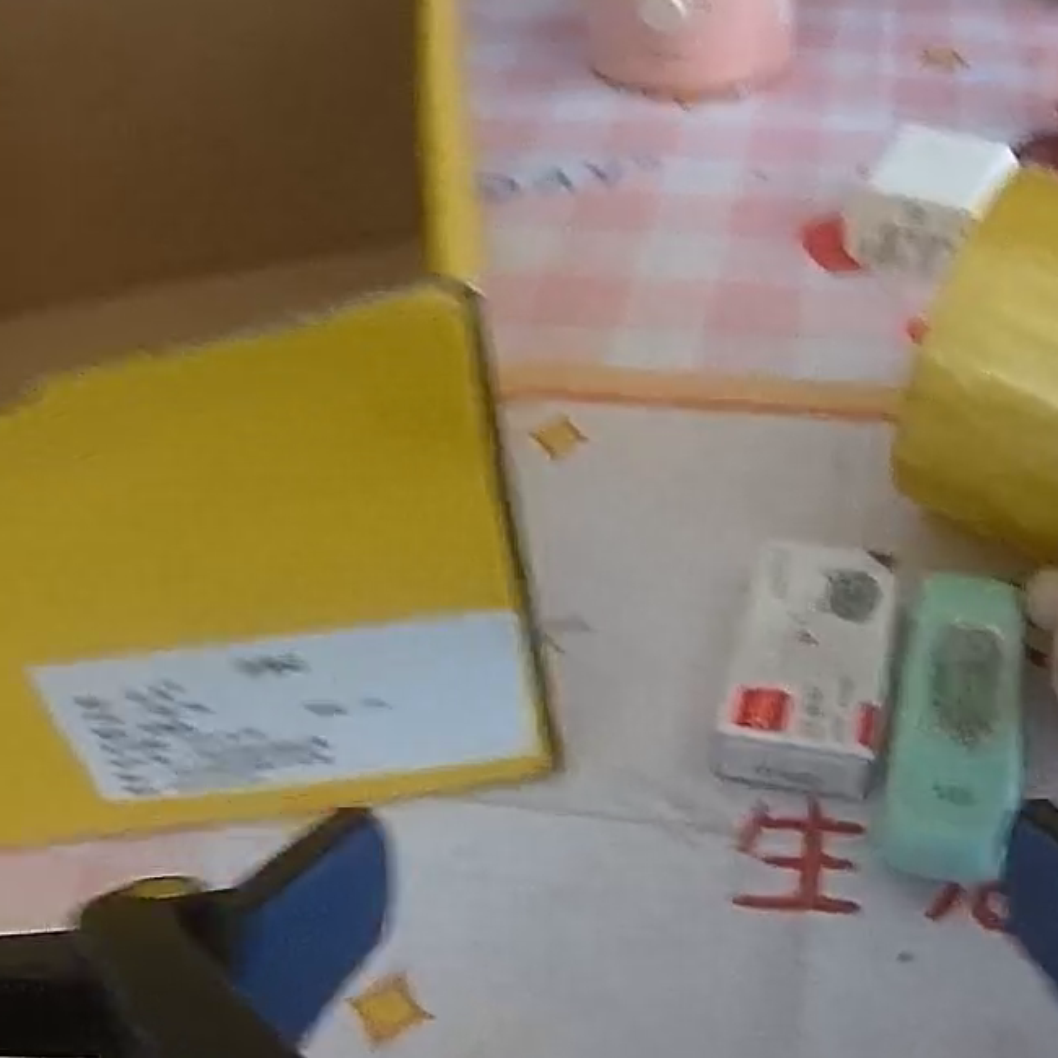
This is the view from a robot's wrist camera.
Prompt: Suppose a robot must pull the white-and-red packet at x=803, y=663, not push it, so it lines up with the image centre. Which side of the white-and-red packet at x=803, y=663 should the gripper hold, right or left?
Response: Left

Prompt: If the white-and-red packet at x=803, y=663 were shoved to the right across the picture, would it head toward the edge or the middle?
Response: The edge

